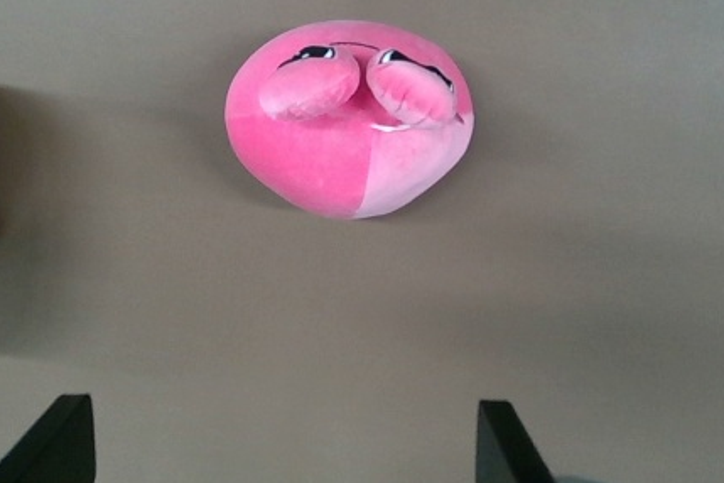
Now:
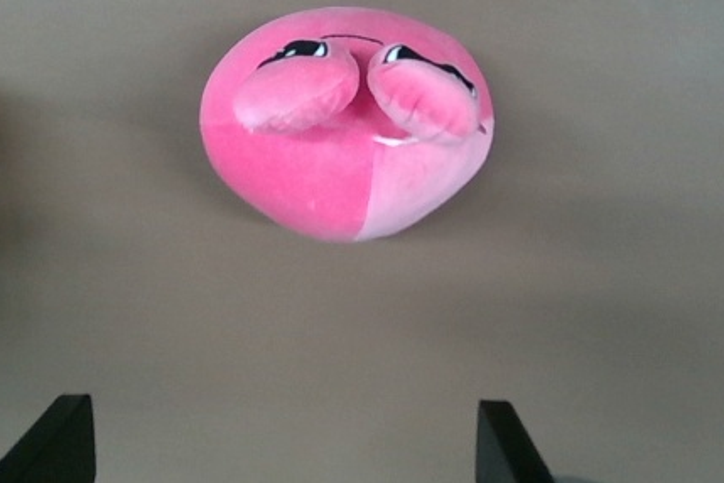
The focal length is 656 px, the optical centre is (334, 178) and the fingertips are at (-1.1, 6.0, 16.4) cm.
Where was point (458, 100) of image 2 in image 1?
[438, 93]
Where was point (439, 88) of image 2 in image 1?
[423, 83]
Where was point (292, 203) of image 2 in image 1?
[304, 182]
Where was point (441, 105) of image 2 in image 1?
[424, 96]
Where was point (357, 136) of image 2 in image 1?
[358, 124]
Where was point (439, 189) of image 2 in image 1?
[427, 171]
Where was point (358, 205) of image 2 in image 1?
[359, 182]
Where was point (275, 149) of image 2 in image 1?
[291, 135]
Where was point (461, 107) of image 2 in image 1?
[441, 98]
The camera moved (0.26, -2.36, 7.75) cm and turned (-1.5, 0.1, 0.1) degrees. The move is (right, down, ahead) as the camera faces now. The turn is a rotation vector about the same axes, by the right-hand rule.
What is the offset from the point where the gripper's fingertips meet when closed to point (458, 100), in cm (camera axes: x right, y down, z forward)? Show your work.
Match in image 1: (438, 93)
Lens distortion: small
Without the rotation = (438, 93) rotated by (1.5, -0.1, -0.1) degrees = (437, 75)
Shift in y = 75 − 100 = -25 px
Pixels from centre = 75 − 178 = -103 px
Depth = (focal length × move down − pixels from centre × move ahead) / shift = (656 × (-2.36) − (-103) × 7.75) / (-25) = (-1548.16 − (-798.25)) / (-25) = -749.91 / (-25) = 30.0 cm
Right of the camera = (x − centre x) × depth / focal length = (458 − 334) × 30.0 / 656 = 5.7 cm
Down from the camera = (y − centre y) × depth / focal length = (100 − 178) × 30.0 / 656 = -3.6 cm
From the fingertips = (right, down, depth) − fingertips = (5.7, -3.6, 30.0) − (-1.1, 6.0, 16.4) = (6.8, -9.6, 13.6) cm
Between the fingers? no
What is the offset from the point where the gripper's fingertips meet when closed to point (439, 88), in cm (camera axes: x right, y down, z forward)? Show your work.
Match in image 1: (423, 83)
Lens distortion: small
Without the rotation = (423, 83) rotated by (1.5, -0.1, -0.1) degrees = (422, 65)
Shift in y = 65 − 88 = -23 px
Pixels from centre = 65 − 178 = -113 px
Depth = (focal length × move down − pixels from centre × move ahead) / shift = (656 × (-2.36) − (-113) × 7.75) / (-23) = (-1548.16 − (-875.75)) / (-23) = -672.41 / (-23) = 29.2 cm
Right of the camera = (x − centre x) × depth / focal length = (439 − 334) × 29.2 / 656 = 4.7 cm
Down from the camera = (y − centre y) × depth / focal length = (88 − 178) × 29.2 / 656 = -4.0 cm
From the fingertips = (right, down, depth) − fingertips = (4.7, -4.0, 29.2) − (-1.1, 6.0, 16.4) = (5.8, -10.0, 12.8) cm
Between the fingers? no
